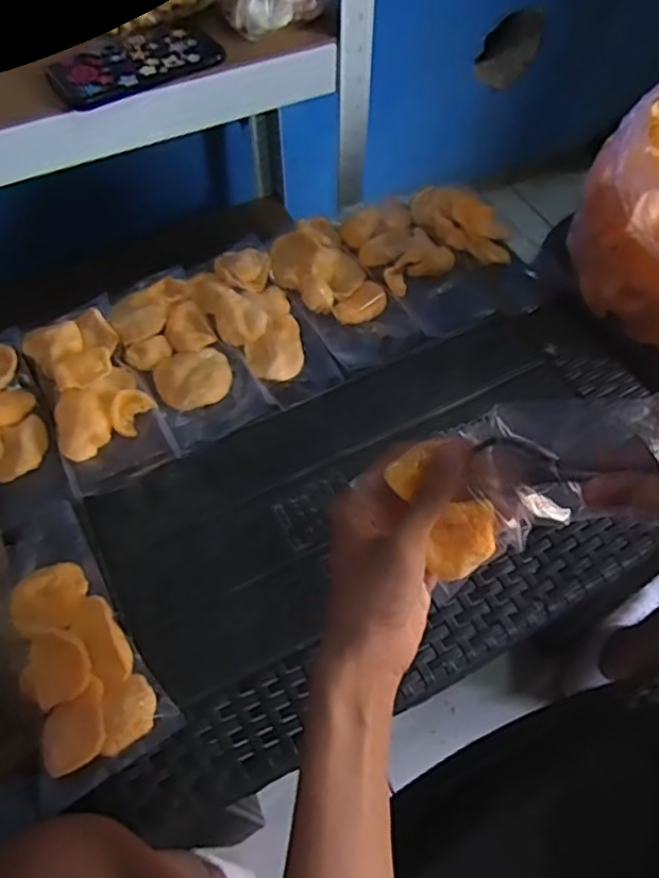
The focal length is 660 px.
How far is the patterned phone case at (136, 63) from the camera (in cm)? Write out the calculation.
Opposite edges: (54, 92), (213, 38)
Real size ≈ 15.0 cm
Size in pixels = √((213 - 54)² + (92 - 38)²) = 168 px
Depth = focal length × real size / size in pixels = 660 × 15.0 / 168 = 58.9 cm
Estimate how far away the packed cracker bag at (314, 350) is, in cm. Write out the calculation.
Opposite edges: (228, 249), (319, 395)
Real size ≈ 16.2 cm
Size in pixels = √((319 - 228)² + (395 - 249)²) = 172 px
Depth = focal length × real size / size in pixels = 660 × 16.2 / 172 = 62.2 cm
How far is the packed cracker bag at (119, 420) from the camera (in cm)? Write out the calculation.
Opposite edges: (65, 317), (132, 479)
Real size ≈ 15.2 cm
Size in pixels = √((132 - 65)² + (479 - 317)²) = 175 px
Depth = focal length × real size / size in pixels = 660 × 15.2 / 175 = 57.3 cm
